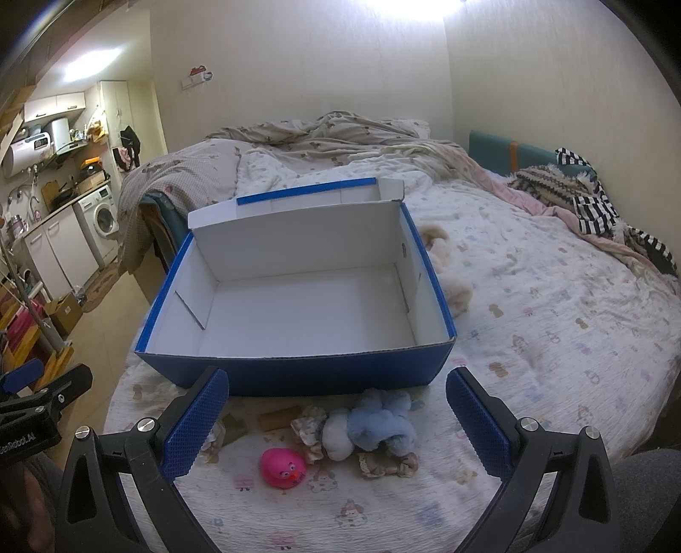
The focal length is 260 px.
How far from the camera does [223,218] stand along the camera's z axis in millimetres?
502

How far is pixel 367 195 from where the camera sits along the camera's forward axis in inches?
22.19

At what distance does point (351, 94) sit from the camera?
4.416ft

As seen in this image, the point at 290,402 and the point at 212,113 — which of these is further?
the point at 212,113

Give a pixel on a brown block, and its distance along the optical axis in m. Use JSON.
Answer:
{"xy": [280, 418], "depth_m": 0.278}

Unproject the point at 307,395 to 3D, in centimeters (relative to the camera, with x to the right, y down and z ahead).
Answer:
(-3.8, 12.0, 29.7)

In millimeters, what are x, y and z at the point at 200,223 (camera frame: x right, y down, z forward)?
(-242, -126, 401)

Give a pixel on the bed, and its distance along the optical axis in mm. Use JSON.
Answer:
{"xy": [553, 319], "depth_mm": 326}

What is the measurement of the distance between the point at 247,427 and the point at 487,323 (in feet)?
1.195

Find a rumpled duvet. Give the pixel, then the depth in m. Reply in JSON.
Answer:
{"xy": [332, 136], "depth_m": 1.338}

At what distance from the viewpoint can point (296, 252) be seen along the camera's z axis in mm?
411

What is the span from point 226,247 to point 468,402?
40.4 cm

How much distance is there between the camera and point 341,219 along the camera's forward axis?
37.1cm

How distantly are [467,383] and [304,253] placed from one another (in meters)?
0.357

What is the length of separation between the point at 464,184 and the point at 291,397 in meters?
1.066

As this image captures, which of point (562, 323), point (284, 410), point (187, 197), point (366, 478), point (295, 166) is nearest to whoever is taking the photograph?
point (366, 478)

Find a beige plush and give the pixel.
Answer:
(447,264)

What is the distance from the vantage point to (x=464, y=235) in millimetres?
575

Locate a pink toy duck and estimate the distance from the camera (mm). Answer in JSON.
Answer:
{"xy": [282, 466], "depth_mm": 202}

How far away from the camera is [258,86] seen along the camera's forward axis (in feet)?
4.061

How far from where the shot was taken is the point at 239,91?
4.059ft

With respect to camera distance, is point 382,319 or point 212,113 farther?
point 212,113
